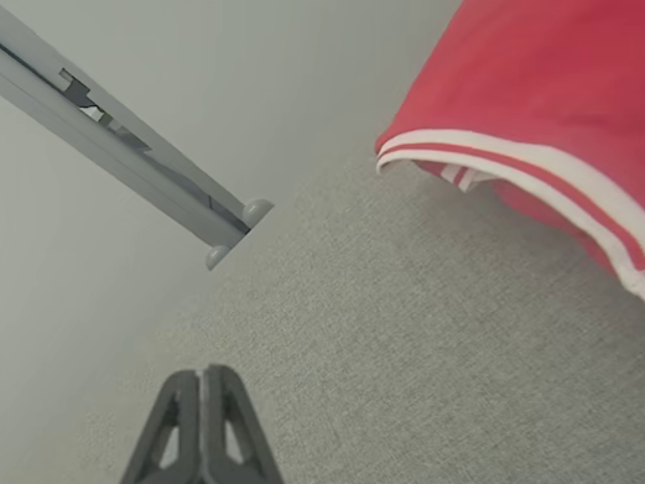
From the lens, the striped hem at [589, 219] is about 0.19 meters away.
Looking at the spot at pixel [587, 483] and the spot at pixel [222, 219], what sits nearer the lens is the spot at pixel [587, 483].
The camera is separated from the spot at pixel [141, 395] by 0.40 meters.
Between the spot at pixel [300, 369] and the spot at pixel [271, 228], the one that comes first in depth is the spot at pixel [300, 369].
